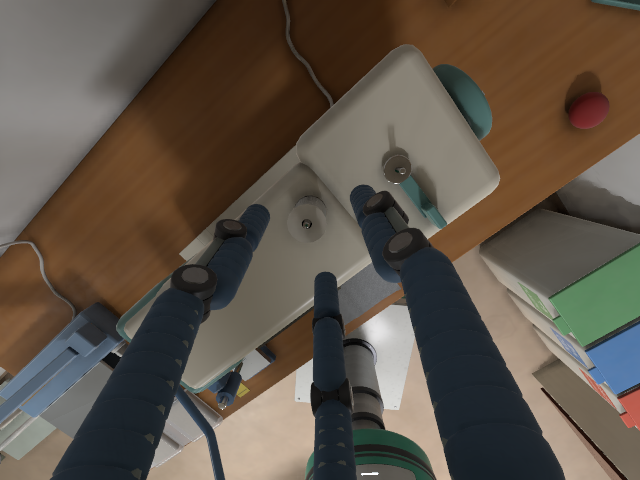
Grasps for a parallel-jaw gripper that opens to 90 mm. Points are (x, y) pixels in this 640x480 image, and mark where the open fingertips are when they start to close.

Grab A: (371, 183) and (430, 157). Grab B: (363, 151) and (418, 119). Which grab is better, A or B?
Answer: A

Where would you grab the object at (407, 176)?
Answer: [[394, 152], [436, 234]]

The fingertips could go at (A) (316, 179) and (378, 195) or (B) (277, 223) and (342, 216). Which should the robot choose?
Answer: B

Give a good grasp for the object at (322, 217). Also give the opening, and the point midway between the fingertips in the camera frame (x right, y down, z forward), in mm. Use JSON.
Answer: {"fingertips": [[279, 207], [338, 225]], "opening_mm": 52, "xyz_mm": [-9, -19, 228]}

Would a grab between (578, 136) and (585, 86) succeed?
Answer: Yes

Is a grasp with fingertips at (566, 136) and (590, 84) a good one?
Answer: Yes

